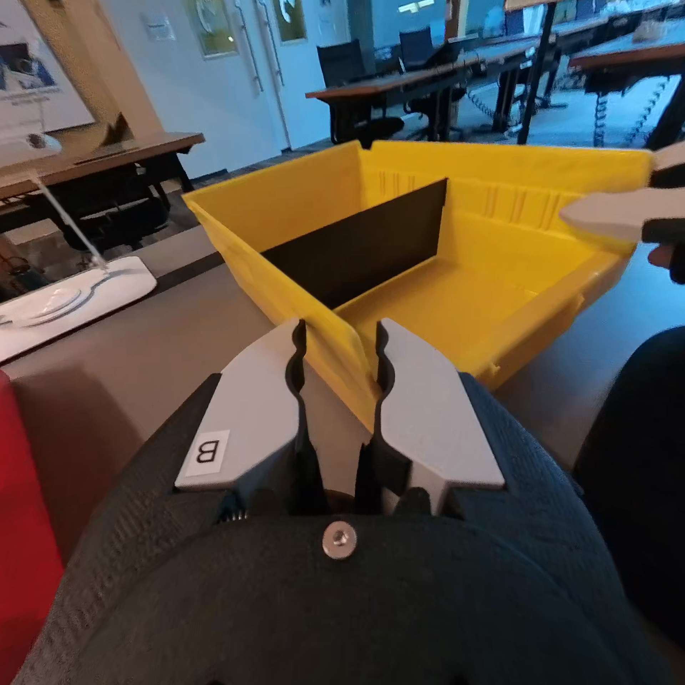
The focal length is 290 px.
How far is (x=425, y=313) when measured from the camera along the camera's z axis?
0.814 feet

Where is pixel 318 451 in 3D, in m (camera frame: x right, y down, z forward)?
(-0.015, 0.067, 0.177)

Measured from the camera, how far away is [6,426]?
0.199 metres

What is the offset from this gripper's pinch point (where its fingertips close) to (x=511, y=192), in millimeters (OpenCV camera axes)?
(133, -108, 81)

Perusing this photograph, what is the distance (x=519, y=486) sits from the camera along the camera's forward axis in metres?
0.061

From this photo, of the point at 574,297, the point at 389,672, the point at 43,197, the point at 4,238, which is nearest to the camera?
the point at 389,672

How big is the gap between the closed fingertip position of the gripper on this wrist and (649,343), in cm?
19.6

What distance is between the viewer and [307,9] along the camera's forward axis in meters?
3.853

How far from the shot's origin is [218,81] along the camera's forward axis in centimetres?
360.4

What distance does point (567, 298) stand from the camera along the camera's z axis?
0.153m

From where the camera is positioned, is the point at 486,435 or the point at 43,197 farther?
the point at 43,197

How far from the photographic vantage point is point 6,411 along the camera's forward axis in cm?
21.6

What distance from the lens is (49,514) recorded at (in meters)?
0.175

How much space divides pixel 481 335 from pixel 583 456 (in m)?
0.099

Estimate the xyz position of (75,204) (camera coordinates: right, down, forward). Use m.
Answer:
(-1.186, -0.610, 1.275)

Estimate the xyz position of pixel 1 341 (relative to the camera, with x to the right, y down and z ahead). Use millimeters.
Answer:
(-384, -1, 324)

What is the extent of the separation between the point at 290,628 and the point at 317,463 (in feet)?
0.440

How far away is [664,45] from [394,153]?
137.7cm

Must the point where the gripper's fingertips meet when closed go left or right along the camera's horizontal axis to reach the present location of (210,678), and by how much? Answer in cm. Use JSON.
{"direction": "left", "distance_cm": 1.6}

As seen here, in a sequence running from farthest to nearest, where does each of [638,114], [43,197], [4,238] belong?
[638,114] > [4,238] > [43,197]

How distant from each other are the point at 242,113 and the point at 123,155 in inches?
141.54

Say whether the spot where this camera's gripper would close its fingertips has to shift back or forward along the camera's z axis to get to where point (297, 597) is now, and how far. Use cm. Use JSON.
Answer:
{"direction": "back", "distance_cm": 10.1}

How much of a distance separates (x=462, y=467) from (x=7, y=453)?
10.19 inches

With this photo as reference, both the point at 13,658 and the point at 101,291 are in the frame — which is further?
the point at 101,291

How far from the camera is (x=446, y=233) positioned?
291 mm

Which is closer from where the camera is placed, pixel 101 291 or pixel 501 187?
pixel 501 187
